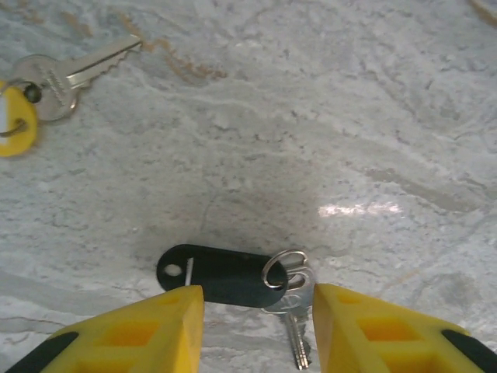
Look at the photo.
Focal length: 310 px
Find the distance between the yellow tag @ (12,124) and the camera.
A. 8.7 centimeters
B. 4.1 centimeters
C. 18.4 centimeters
A. 8.7 centimeters
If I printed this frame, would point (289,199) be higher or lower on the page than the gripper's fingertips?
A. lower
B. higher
B. higher
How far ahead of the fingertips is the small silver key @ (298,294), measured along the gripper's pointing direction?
2.1 centimeters.
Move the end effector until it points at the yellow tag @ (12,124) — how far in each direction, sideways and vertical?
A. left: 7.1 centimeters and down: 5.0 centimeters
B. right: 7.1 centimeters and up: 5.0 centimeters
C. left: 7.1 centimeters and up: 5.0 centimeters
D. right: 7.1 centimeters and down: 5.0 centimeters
C. left: 7.1 centimeters and up: 5.0 centimeters
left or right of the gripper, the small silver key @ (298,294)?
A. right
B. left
A. right
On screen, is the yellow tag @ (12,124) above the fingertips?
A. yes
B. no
A. yes
